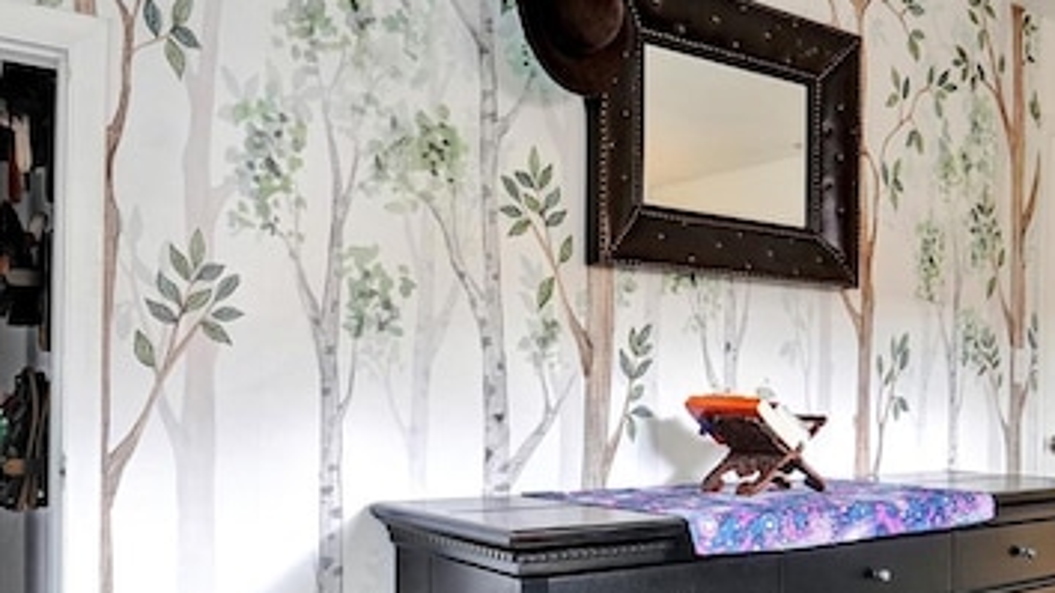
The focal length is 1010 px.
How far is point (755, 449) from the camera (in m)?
2.555
